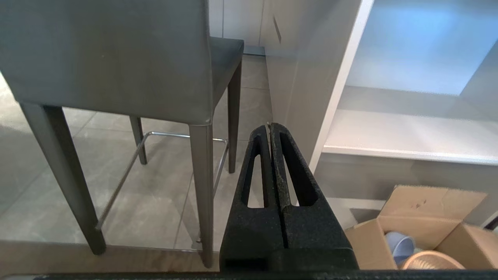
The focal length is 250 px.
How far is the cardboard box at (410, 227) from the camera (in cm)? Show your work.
Real size: about 37.4 cm
Edge pixels: (351, 227), (477, 227)
Size in pixels = 477 - 351 = 126 px
Distance = focal length * real size / size in pixels = 250 * 37.4 / 126 = 74.2 cm
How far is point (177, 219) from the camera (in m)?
0.95
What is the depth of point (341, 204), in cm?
90.9
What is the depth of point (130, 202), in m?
0.99
